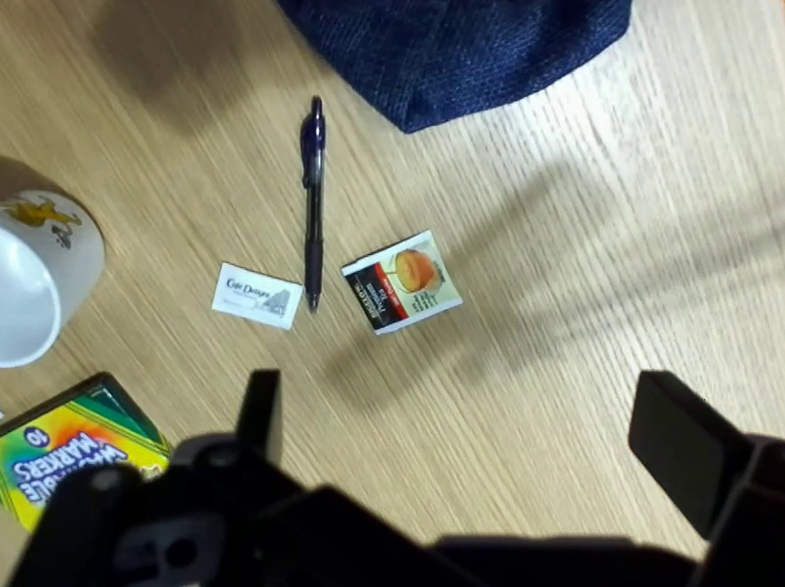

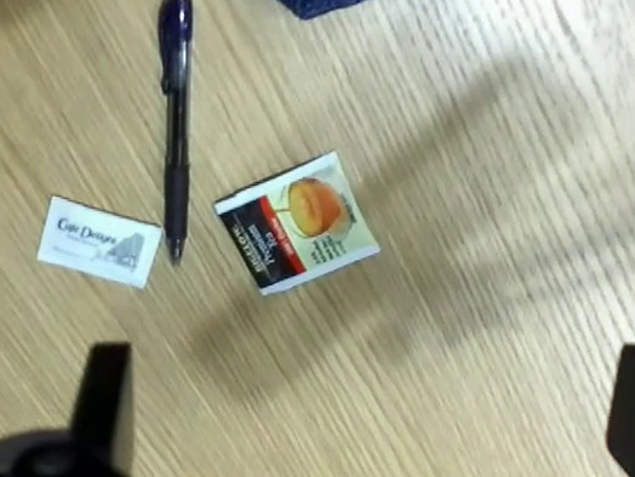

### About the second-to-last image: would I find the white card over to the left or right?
left

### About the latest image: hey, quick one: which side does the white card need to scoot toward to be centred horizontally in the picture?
right

